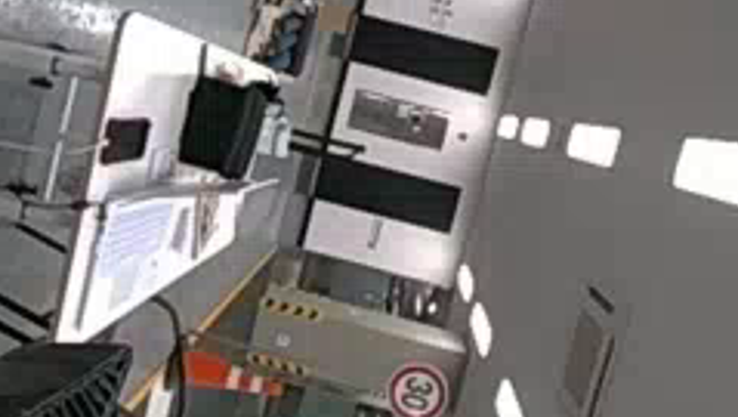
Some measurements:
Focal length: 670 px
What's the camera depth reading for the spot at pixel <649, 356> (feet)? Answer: 11.6 ft
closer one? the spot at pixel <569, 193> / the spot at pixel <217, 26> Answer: The spot at pixel <217, 26>
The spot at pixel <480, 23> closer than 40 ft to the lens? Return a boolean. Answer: True
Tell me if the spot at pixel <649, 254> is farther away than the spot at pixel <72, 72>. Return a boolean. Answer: True
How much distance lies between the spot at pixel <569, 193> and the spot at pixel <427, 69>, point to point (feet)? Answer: 14.0 ft
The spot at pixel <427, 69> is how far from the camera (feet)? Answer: 30.5 ft
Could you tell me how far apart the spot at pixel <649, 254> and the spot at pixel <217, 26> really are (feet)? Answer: 9.2 ft
